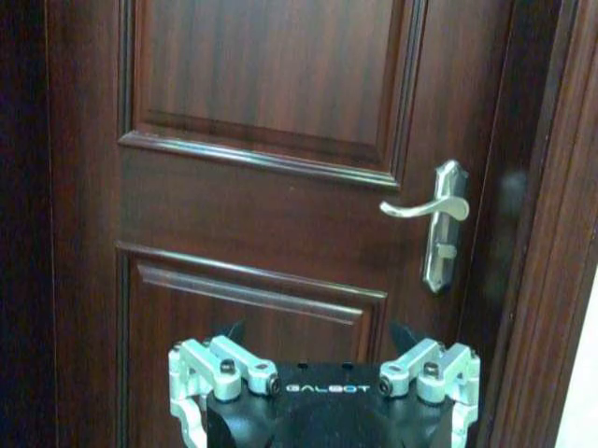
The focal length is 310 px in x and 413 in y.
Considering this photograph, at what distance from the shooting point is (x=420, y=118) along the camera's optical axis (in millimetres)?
447

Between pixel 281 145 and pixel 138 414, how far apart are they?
46.2cm

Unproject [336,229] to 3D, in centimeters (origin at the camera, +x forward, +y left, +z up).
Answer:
(48.1, -5.3, -0.2)

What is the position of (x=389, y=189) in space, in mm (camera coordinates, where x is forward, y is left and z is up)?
(465, -131, 44)

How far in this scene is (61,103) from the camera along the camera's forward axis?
19.36 inches

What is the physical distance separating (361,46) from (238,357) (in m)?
0.402

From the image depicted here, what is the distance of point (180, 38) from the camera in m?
0.465

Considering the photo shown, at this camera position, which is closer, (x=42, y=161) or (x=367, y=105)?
(x=367, y=105)

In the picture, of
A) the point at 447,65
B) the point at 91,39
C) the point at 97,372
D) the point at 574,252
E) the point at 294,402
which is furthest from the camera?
the point at 97,372

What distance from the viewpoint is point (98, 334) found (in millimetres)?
547

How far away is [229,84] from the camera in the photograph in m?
0.468

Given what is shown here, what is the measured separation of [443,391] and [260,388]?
77mm

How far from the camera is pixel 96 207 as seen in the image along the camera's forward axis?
0.513m

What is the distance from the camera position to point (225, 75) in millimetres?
466

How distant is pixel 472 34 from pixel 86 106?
593 mm

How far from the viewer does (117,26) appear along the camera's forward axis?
47.0 cm

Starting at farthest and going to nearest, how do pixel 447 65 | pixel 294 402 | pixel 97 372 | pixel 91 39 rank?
pixel 97 372 > pixel 91 39 > pixel 447 65 > pixel 294 402

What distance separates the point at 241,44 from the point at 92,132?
269 mm

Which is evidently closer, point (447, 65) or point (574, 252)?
point (574, 252)

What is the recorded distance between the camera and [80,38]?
476mm

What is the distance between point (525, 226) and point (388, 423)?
0.336m

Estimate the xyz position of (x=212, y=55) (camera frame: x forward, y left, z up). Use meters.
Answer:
(0.465, 0.138, 0.197)

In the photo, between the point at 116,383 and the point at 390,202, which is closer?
the point at 390,202
